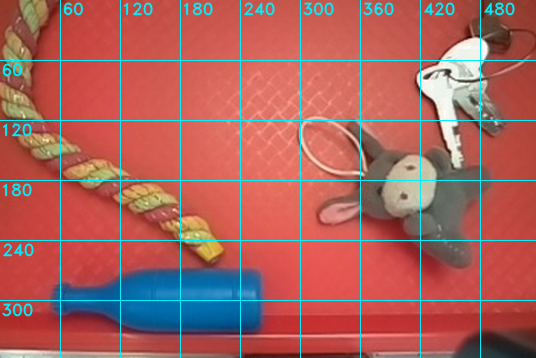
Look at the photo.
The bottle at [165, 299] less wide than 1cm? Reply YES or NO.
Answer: NO
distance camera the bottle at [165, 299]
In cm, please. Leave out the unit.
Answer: 25.4
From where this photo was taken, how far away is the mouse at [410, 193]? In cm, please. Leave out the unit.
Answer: 25.8
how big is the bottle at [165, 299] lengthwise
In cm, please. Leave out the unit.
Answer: 10.9
